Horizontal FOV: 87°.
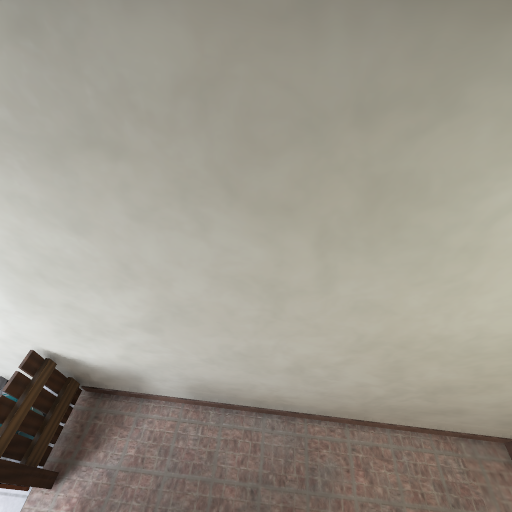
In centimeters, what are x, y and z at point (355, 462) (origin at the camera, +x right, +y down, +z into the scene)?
(66.6, 138.3, 180.7)

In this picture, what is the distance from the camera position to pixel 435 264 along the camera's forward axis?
2.498 ft

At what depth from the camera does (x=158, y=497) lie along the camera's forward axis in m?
1.62

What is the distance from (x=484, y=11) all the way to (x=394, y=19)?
0.407ft

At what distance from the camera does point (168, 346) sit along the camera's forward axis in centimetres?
132.1

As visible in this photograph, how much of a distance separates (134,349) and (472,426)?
7.157ft

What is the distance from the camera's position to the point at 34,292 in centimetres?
107.4

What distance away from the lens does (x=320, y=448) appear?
1.85 meters

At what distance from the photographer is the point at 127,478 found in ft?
5.49

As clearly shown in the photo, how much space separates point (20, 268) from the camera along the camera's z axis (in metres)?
0.96

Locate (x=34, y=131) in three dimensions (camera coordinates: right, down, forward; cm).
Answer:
(-48.3, -27.2, 58.8)

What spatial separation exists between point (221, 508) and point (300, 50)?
2.20 meters

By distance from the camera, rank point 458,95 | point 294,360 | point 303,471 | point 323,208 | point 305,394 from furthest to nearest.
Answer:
point 303,471, point 305,394, point 294,360, point 323,208, point 458,95

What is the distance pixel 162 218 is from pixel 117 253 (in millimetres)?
241

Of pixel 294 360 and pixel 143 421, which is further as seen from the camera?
pixel 143 421

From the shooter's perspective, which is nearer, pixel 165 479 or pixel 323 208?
pixel 323 208

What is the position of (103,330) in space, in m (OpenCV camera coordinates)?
(-0.713, 0.348, 1.261)

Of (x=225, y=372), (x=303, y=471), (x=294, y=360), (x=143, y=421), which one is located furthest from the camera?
(x=143, y=421)

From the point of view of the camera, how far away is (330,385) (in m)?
1.49

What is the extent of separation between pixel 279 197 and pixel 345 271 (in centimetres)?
33.0

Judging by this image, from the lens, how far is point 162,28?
44.0 centimetres

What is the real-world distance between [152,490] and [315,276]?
70.01 inches

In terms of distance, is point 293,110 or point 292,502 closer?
point 293,110
